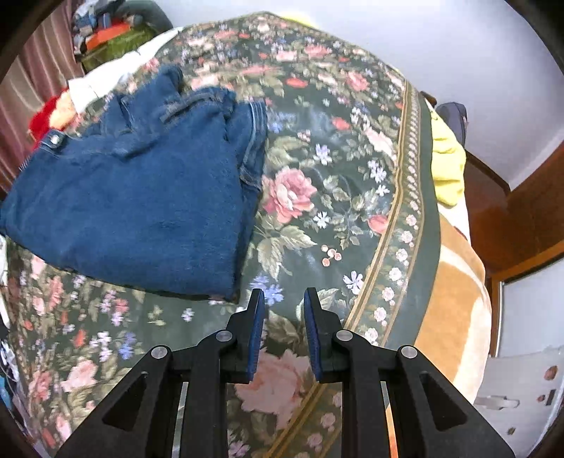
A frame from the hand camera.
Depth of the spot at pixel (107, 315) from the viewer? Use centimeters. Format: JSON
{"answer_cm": 14.7}
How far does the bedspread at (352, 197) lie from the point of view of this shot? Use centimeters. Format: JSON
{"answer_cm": 19.8}
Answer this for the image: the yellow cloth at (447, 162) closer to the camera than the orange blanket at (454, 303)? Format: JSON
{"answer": false}
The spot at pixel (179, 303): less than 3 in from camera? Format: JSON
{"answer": false}
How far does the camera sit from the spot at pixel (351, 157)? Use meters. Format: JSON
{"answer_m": 0.213}
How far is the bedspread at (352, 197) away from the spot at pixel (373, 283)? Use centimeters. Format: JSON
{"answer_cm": 8.3}
